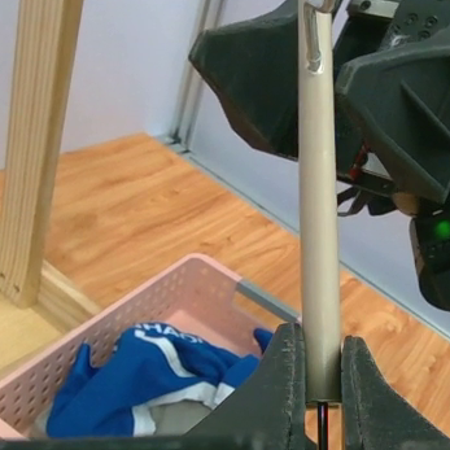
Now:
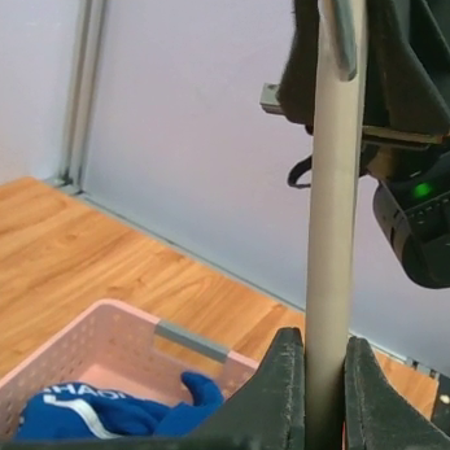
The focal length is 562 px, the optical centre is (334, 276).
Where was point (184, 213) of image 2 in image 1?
[277, 181]
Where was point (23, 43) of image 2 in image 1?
[152, 11]
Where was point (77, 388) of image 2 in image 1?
[163, 328]
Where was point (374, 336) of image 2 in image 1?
[442, 322]
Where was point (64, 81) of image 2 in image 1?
[183, 47]
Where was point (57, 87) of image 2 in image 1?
[177, 53]
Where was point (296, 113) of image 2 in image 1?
moved
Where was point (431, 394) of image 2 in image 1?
out of view
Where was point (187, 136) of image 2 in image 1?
hidden
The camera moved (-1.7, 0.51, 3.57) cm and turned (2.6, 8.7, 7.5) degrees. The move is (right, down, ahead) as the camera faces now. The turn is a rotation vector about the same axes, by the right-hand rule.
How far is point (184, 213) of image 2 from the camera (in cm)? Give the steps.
Same point in image 1: (277, 181)
Lens distortion: small
With the camera's turn undone = (277, 181) rotated by (-2.6, -8.7, -7.5) degrees = (179, 219)
Parallax in y = 219 - 213 = 6 px, too small to triangulate
Depth by eye ≈ 92.9 cm
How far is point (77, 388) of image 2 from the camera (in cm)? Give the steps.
Same point in image 1: (163, 328)
Lens distortion: small
With the camera's turn undone = (163, 328) rotated by (-2.6, -8.7, -7.5) degrees = (74, 387)
Parallax in x = 74 - 77 = -3 px, too small to triangulate
Depth by eye ≈ 49.9 cm
